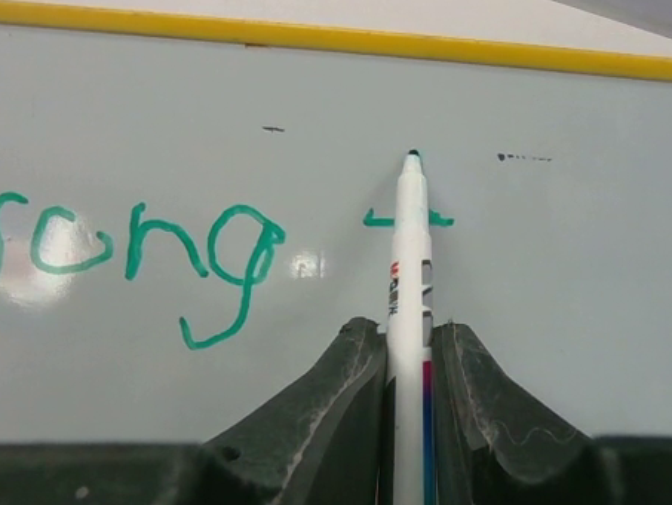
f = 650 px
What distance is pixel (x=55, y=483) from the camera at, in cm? 3.2 cm
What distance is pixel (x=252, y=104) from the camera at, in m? 0.178 m
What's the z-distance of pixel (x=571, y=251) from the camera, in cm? 17.7 cm
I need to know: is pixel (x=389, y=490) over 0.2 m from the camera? no
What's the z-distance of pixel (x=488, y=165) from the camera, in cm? 17.3 cm
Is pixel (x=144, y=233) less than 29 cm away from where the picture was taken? yes
